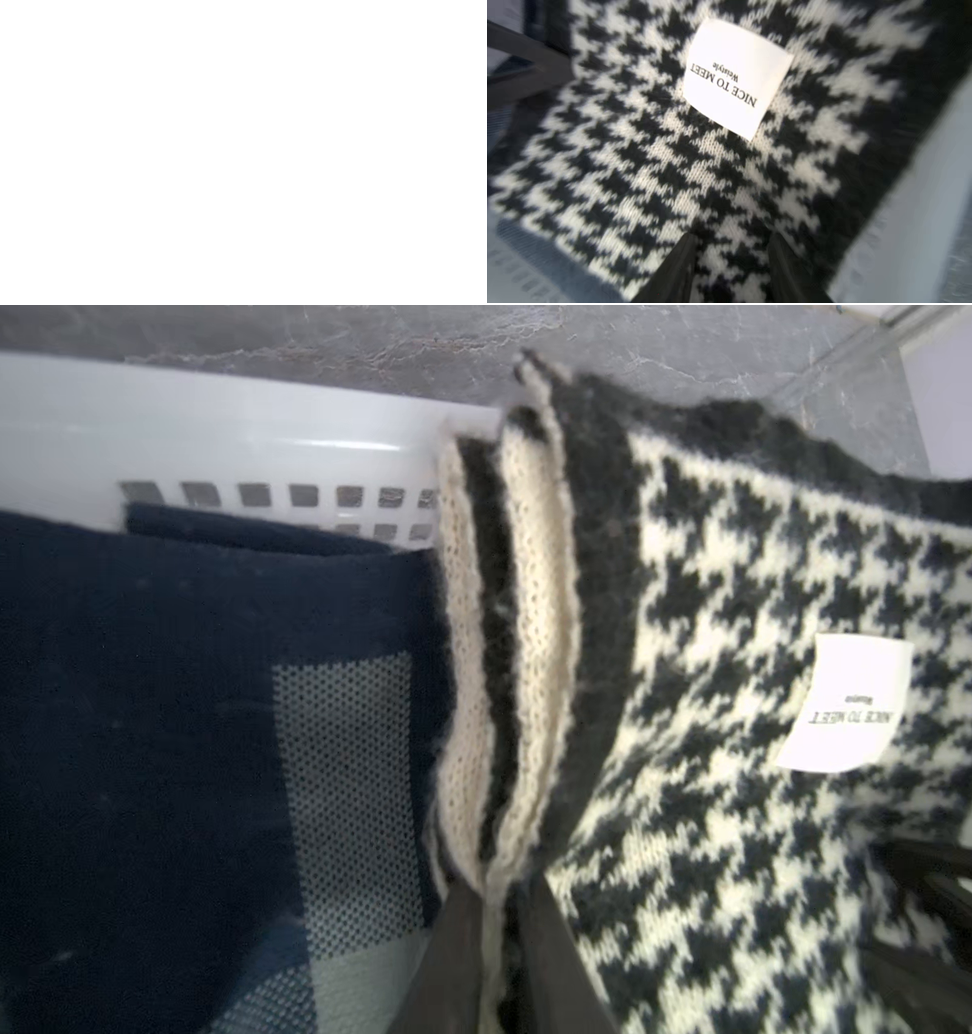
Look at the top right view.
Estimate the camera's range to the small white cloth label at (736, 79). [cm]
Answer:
8.1 cm
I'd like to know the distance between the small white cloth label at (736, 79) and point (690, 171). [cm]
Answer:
5.2 cm
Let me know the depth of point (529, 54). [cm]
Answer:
8.2 cm
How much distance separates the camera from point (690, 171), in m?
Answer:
0.096 m
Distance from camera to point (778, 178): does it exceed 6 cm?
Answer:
yes
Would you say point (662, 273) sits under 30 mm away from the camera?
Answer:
no
